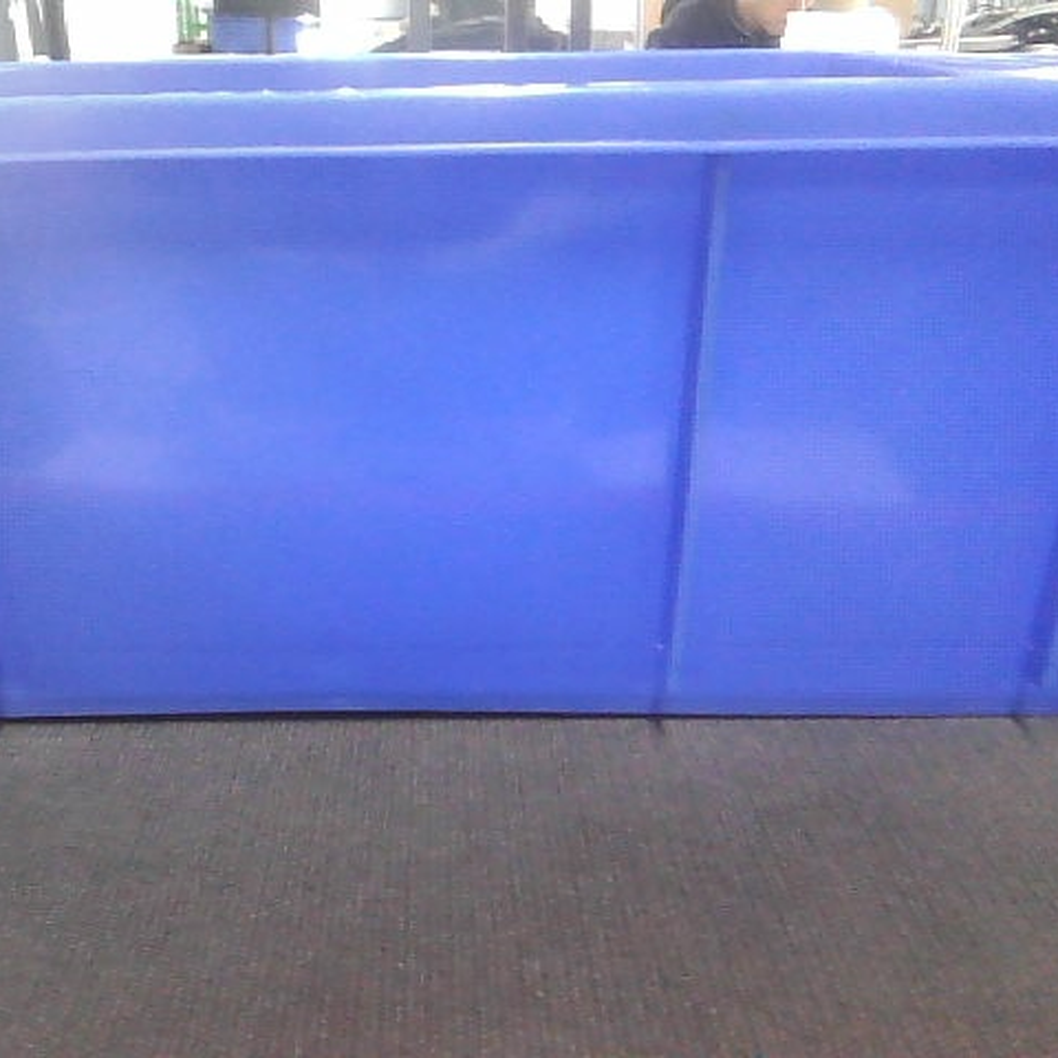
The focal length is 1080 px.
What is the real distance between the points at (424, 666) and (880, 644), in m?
0.128
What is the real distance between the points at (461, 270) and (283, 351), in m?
0.048
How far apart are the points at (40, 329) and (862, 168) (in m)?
0.200
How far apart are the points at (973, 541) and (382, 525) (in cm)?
15.8
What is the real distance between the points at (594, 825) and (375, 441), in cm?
11.2
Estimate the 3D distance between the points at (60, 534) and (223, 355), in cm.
7.0
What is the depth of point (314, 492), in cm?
28.3
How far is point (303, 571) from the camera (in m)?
0.294
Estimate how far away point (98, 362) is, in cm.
27.1
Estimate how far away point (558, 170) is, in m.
0.251
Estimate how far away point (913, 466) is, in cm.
28.2
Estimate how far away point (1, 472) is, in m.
0.286
